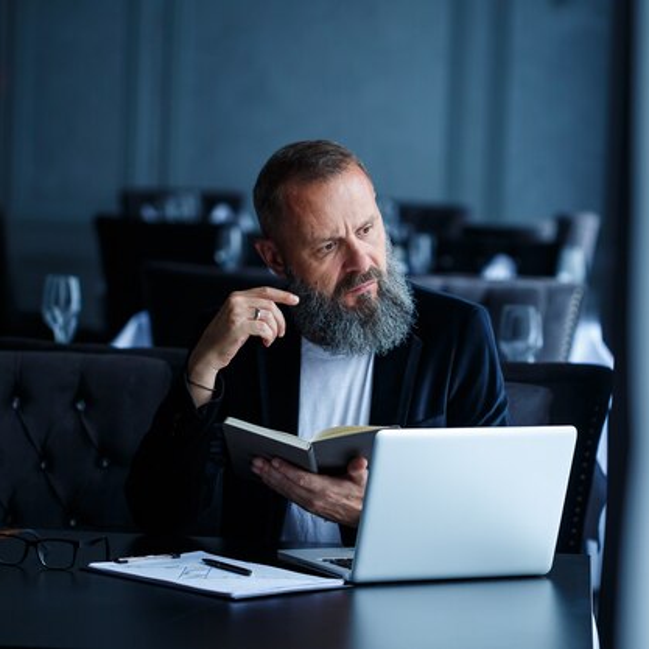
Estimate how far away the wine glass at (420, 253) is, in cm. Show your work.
Edges: (421, 232), (418, 275)
Real size ≈ 18.1 cm
Apparent size = √((421 − 418)² + (275 − 232)²) = 43 px
Focal length ≈ 1460 px
Depth = focal length × real size / apparent size = 1460 × 18.1 / 43 = 614.6 cm
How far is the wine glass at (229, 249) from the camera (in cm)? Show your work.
Edges: (231, 223), (228, 270)
Real size ≈ 17.6 cm
Apparent size = √((231 − 228)² + (270 − 223)²) = 47 px
Depth = focal length × real size / apparent size = 1460 × 17.6 / 47 = 546.7 cm
